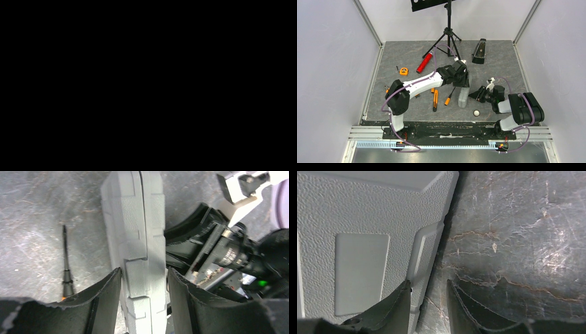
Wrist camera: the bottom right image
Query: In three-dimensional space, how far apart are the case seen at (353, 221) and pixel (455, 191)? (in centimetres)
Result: About 7.5 centimetres, straight-line.
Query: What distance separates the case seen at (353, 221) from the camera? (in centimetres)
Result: Its depth is about 10.7 centimetres.
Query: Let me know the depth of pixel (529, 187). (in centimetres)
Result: The camera is 10.2 centimetres from pixel (529, 187).
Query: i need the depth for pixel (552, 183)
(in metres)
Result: Maybe 0.094 metres.
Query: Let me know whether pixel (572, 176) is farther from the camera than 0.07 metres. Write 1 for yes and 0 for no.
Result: 1
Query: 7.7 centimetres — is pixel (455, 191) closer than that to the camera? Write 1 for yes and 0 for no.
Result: 0
